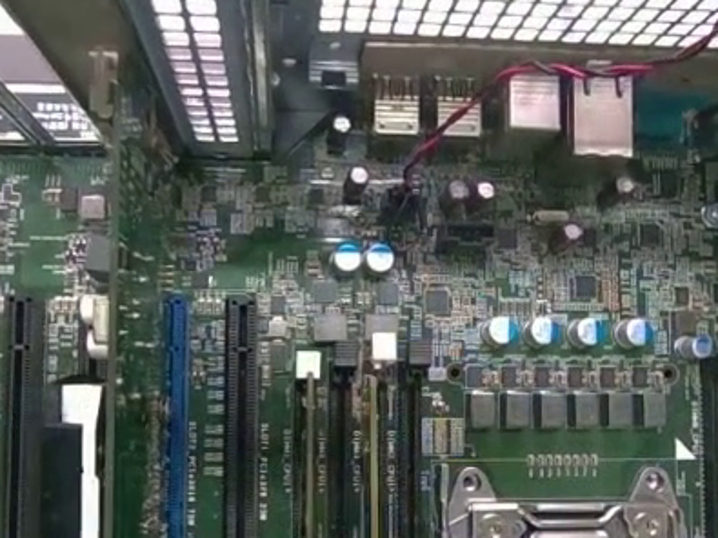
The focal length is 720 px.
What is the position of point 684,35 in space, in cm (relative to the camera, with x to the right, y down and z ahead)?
(8.2, -5.9, 19.1)

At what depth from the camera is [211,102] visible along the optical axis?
177 millimetres

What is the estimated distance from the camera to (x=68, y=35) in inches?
5.52

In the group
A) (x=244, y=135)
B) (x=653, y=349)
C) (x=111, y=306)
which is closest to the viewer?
(x=111, y=306)

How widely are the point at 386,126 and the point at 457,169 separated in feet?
0.092

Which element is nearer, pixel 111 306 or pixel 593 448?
pixel 111 306

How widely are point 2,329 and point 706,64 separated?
0.687ft

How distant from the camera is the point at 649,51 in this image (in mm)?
197

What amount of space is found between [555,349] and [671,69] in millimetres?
84

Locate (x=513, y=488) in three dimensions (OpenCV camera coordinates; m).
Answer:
(0.046, 0.065, 0.210)

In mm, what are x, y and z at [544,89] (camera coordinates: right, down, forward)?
(50, -48, 200)

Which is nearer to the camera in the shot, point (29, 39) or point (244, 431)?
point (29, 39)

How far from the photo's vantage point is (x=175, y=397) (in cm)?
19.8

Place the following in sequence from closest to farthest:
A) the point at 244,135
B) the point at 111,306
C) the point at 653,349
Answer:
the point at 111,306 < the point at 244,135 < the point at 653,349

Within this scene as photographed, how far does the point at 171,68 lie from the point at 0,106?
55 mm

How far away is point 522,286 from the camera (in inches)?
8.68

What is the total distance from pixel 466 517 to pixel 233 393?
0.076m

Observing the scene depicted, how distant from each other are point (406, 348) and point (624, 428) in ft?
0.233

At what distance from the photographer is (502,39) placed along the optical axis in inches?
7.54

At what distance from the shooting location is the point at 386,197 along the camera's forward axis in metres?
0.218

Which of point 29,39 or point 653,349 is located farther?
point 653,349

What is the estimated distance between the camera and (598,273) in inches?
8.80

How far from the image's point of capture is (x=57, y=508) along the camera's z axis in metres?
0.132
